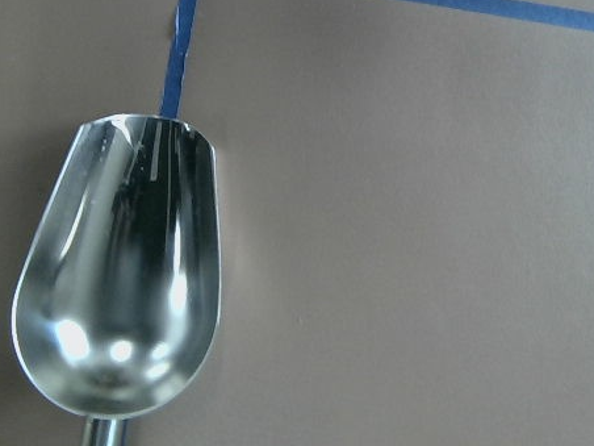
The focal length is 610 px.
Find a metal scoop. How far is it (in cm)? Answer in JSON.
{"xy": [116, 303], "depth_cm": 30.4}
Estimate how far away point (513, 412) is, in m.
0.33
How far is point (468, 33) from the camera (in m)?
0.34
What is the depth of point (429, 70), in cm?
33.5
